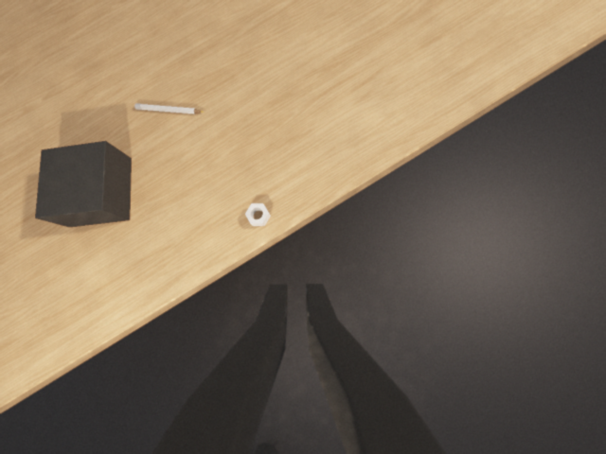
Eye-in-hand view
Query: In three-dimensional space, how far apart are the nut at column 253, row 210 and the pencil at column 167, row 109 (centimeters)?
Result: 20.0 centimeters
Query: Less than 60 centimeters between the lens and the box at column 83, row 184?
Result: Yes
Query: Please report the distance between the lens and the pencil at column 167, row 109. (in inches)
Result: 18.6 inches
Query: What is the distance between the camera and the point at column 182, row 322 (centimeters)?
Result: 118.7 centimeters
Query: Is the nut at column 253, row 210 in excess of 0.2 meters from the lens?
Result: Yes
